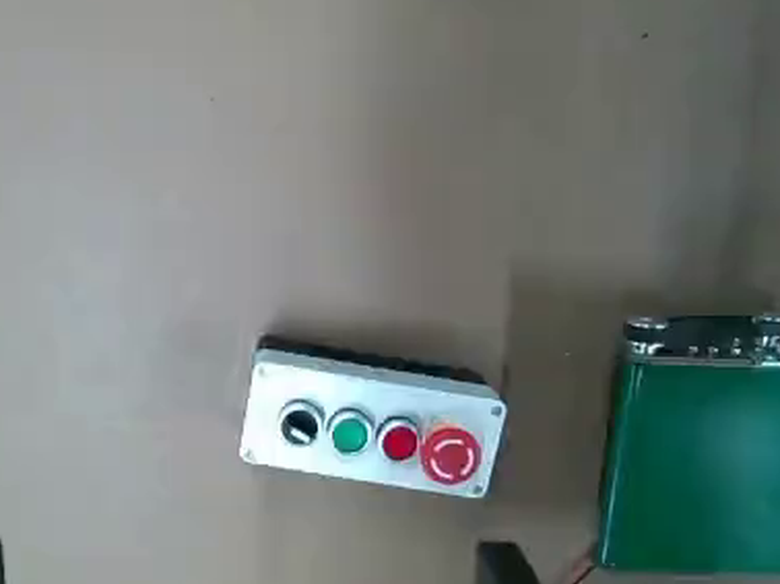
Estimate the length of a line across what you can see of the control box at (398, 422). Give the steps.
Physical size ≈ 17.0 cm
Endpoints: (249, 398), (499, 439)
Size in pixels = sqrt((499 - 249)^2 + (439 - 398)^2) = 253 px
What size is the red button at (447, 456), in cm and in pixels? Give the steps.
Physical size ≈ 3.7 cm
Endpoints: (421, 456), (479, 456)
Size in pixels = 479 - 421 = 58 px
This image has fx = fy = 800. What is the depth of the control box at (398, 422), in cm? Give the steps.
Depth = focal length * physical size / size in pixels = 800 * 17.0 / 253 = 53.8 cm
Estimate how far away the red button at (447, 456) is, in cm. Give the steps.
Depth = focal length * physical size / size in pixels = 800 * 3.7 / 58 = 51.0 cm
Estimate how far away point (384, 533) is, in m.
0.621
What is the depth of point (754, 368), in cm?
53.6
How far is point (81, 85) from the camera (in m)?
0.548
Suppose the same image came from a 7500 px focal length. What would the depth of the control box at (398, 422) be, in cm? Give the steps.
Depth = focal length * physical size / size in pixels = 7500 * 17.0 / 253 = 504.0 cm
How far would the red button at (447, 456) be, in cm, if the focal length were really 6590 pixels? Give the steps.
Depth = focal length * physical size / size in pixels = 6590 * 3.7 / 58 = 420.4 cm
